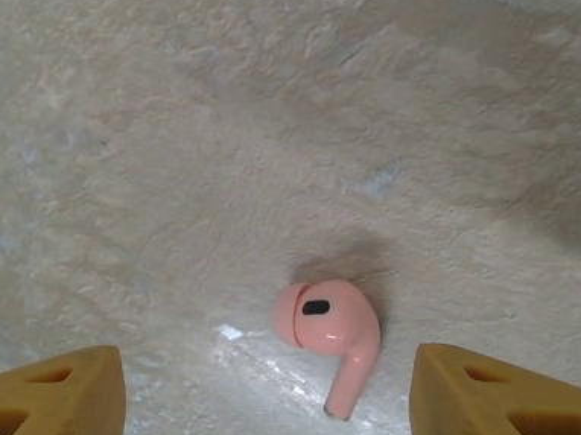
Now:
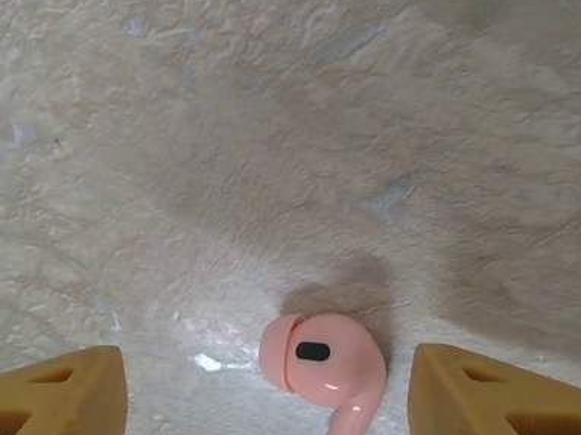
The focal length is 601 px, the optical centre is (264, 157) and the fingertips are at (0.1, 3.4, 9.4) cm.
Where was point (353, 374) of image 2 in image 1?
[350, 325]
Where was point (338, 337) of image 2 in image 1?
[337, 296]
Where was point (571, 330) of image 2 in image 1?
[532, 288]
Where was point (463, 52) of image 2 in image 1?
[432, 58]
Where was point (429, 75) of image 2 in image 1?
[407, 77]
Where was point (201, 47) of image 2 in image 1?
[223, 61]
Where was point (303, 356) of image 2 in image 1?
[308, 312]
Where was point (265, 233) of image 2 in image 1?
[277, 215]
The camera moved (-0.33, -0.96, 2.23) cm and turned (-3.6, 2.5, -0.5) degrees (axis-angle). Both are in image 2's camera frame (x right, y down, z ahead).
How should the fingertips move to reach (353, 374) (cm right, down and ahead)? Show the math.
In image 1: (350, 325)
Lens distortion: small
With the camera's turn undone = (350, 325) rotated by (3.6, -2.5, 0.5) degrees = (321, 285)
Parallax in y = 285 - 374 = -89 px
Pixels from centre = 285 - 157 = 128 px
Depth = (focal length · move down - pixels from centre · move ahead) / parallax = (601 · (-0.96) - 128 · 2.23) / (-89) = (-576.96 - 285.44) / (-89) = -862.4 / (-89) = 9.7 cm
Right of the camera = (x - centre x) · depth / focal length = (353 - 264) · 9.7 / 601 = 1.4 cm
Down from the camera = (y - centre y) · depth / focal length = (374 - 157) · 9.7 / 601 = 3.5 cm
Offset = (right, down, depth) - fingertips = (1.4, 3.5, 9.7) - (0.1, 3.4, 9.4) = (1.3, 0.1, 0.3) cm
Between the fingers? yes
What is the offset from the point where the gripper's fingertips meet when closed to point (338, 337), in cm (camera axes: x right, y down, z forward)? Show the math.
In image 1: (337, 296)
Lens distortion: small
With the camera's turn undone = (337, 296) rotated by (3.6, -2.5, 0.5) degrees = (309, 257)
Parallax in y = 257 - 337 = -80 px
Pixels from centre = 257 - 157 = 100 px
Depth = (focal length · move down - pixels from centre · move ahead) / parallax = (601 · (-0.96) - 100 · 2.23) / (-80) = (-576.96 - 223) / (-80) = -799.96 / (-80) = 10.0 cm
Right of the camera = (x - centre x) · depth / focal length = (338 - 264) · 10.0 / 601 = 1.2 cm
Down from the camera = (y - centre y) · depth / focal length = (337 - 157) · 10.0 / 601 = 3.0 cm
Offset = (right, down, depth) - fingertips = (1.2, 3.0, 10.0) - (0.1, 3.4, 9.4) = (1.1, -0.4, 0.6) cm
Between the fingers? maybe
